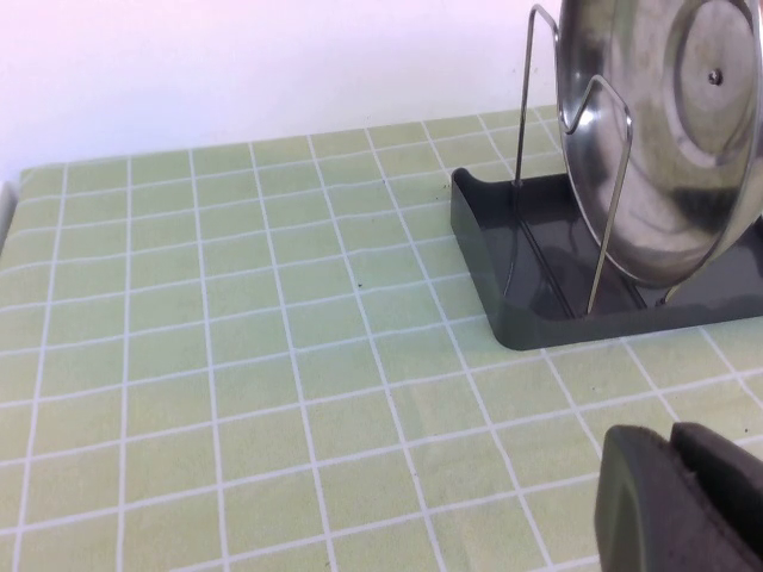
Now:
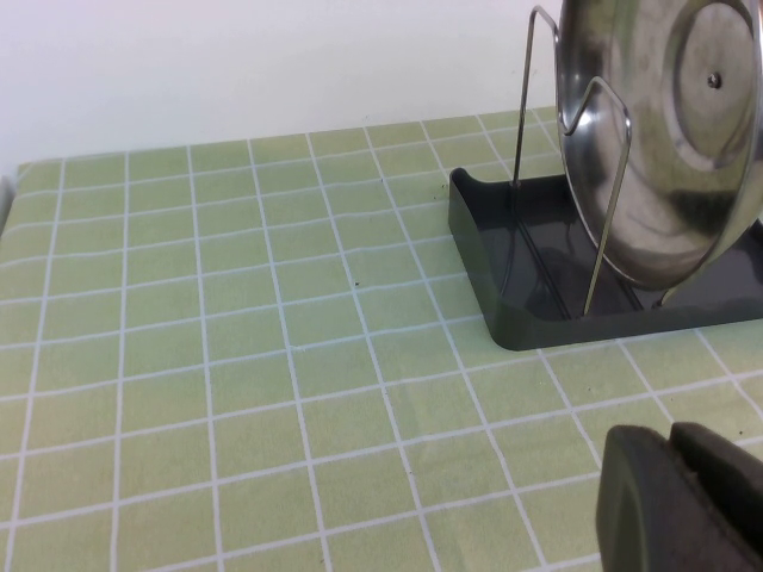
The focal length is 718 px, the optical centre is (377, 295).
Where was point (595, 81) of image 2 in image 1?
[595, 79]
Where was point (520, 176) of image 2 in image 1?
[522, 175]
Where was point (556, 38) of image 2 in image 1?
[555, 37]
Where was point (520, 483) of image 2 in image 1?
[525, 483]
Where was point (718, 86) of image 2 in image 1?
[719, 82]
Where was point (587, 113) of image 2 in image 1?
[588, 112]
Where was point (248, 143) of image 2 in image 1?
[250, 146]
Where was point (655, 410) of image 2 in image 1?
[659, 408]
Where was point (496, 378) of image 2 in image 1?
[500, 378]
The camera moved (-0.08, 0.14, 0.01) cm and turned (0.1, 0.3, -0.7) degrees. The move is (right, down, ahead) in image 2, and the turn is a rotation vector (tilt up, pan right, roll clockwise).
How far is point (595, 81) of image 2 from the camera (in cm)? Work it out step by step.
Same point in image 1: (595, 79)
Lens distortion: small
With the camera's turn undone = (595, 79) rotated by (-0.1, -0.3, 0.7) degrees = (593, 83)
Shift in x = 593 - 595 = -2 px, too small to triangulate
Depth by eye ≈ 43.5 cm
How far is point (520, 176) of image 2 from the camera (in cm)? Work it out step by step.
Same point in image 1: (522, 175)
Lens distortion: small
With the camera's turn undone = (522, 175) rotated by (-0.1, -0.3, 0.7) degrees = (519, 178)
Shift in y = 178 - 176 = 2 px, too small to triangulate
Depth by eye ≈ 56.3 cm
